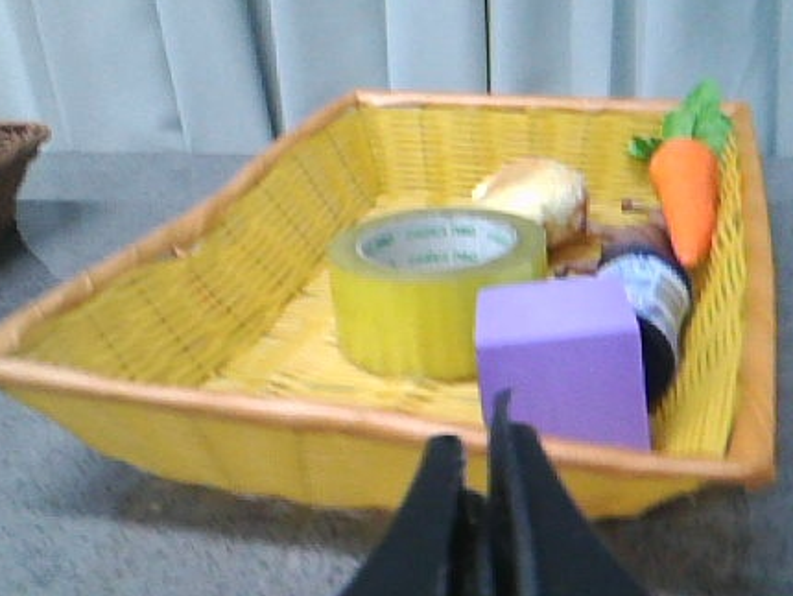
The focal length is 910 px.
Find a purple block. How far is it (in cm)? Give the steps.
Pixel: (556, 338)
Opposite edges: (480, 376), (640, 360)
Apparent span = √((640 - 480)² + (376 - 360)²) = 161 px
True span ≈ 5.7 cm
Depth = focal length × true span / apparent span = 910 × 5.7 / 161 = 32.2 cm
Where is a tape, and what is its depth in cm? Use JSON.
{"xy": [395, 272], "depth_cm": 42.3}
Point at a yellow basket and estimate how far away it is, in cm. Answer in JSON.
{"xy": [187, 357], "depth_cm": 43.0}
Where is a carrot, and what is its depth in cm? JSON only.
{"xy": [683, 157], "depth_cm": 53.3}
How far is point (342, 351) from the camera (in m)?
0.458
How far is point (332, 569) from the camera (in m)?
0.328
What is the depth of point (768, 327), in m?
0.344
